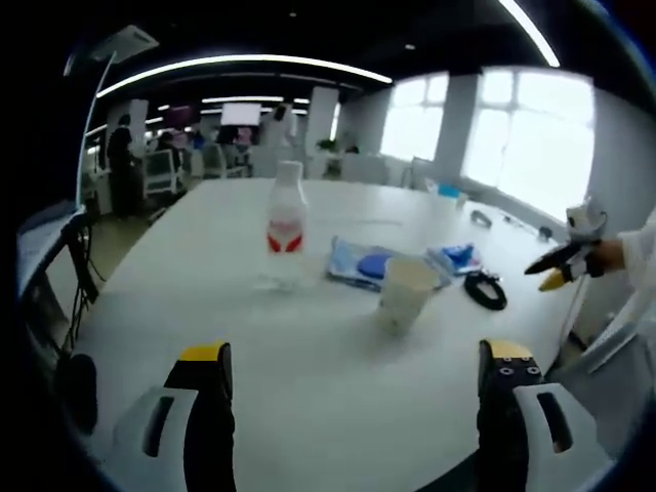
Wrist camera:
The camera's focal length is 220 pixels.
1. how far between the bottle at (288, 204) and the cup at (408, 282)
Report lengths in m.
0.166
2. How much is the width of the bottle at (288, 204)? Report lengths in m.
0.047
3. Give the depth of the cup at (408, 282) relative to the camera. Report lengths in m.
0.234
